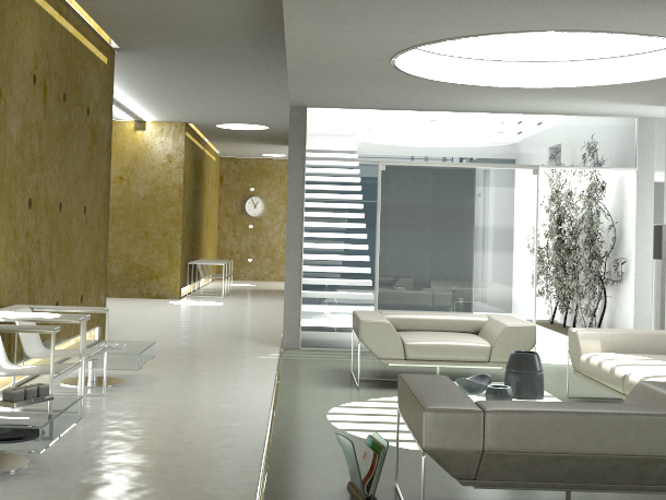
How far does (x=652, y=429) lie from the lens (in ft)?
13.1

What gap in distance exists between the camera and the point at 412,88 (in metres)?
9.31

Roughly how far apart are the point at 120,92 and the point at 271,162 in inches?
462

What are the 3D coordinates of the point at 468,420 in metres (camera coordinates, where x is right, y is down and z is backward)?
(0.55, 0.69, -3.97)

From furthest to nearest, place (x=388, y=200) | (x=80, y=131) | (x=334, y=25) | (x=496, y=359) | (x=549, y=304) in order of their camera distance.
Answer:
(x=549, y=304) > (x=388, y=200) > (x=80, y=131) > (x=496, y=359) > (x=334, y=25)

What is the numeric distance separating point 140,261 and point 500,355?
35.9 ft

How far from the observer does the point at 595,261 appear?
37.0 feet

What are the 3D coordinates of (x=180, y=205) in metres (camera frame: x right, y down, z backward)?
(-2.83, -0.82, -17.85)

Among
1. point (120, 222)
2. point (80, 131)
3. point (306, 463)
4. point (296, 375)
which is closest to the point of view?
point (306, 463)

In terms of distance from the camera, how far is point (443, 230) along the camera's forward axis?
35.5 feet

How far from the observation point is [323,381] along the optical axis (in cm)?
844

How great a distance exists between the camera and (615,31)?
655 centimetres

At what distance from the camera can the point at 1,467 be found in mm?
5013

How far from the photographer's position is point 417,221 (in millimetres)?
10806

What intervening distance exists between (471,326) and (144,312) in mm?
7260

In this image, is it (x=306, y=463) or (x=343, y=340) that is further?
(x=343, y=340)

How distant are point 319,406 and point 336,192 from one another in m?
4.03

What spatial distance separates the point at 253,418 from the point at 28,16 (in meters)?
3.59

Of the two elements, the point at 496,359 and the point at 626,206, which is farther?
the point at 626,206

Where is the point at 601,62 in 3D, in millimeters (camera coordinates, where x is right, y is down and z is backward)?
(2414, -1689, -8751)

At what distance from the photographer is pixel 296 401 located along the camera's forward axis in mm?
7399

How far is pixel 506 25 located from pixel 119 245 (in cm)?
1255

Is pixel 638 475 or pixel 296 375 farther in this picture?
pixel 296 375
